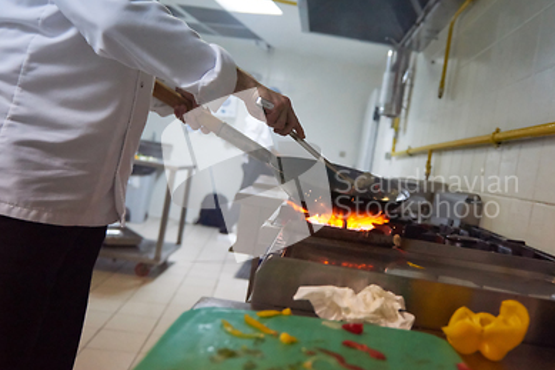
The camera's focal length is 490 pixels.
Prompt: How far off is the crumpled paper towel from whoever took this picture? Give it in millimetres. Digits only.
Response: 642

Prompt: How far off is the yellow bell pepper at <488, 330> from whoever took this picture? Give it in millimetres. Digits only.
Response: 585

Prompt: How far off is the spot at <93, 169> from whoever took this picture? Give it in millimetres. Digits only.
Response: 792

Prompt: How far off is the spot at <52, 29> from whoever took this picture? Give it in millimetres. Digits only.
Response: 739

